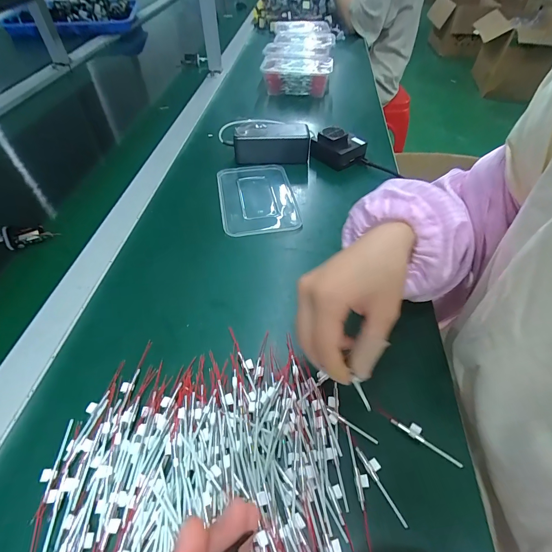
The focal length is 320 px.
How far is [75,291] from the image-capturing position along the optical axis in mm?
378

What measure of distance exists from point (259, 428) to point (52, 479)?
0.167 metres

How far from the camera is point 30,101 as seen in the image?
0.941 m

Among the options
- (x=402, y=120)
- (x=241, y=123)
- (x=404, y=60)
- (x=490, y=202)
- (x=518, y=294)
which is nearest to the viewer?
(x=518, y=294)

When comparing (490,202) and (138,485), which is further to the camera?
(490,202)

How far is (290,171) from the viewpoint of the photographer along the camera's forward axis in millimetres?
558

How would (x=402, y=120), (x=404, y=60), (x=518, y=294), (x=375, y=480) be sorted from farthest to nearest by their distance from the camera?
(x=402, y=120), (x=404, y=60), (x=375, y=480), (x=518, y=294)

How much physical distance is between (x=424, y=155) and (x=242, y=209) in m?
1.099

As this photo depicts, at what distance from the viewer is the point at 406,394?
330 mm

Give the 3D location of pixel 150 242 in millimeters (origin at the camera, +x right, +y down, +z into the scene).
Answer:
(-173, -47, 440)

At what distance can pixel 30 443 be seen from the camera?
0.903 feet

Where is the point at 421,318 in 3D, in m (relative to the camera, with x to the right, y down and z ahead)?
(0.158, 0.046, 0.345)

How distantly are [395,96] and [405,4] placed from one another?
30.8 centimetres

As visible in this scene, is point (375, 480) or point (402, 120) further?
point (402, 120)

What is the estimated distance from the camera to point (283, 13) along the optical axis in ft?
3.765

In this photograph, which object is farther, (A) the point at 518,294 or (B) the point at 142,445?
(B) the point at 142,445

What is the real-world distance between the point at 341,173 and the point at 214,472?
47.8 cm

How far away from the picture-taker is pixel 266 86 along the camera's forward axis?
77.1 centimetres

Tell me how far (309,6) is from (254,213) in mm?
1085

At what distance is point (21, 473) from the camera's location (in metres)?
0.260

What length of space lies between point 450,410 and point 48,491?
35.6 cm

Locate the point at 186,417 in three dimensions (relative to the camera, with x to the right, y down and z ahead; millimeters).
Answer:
(-77, 122, 273)

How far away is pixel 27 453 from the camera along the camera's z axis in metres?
0.270
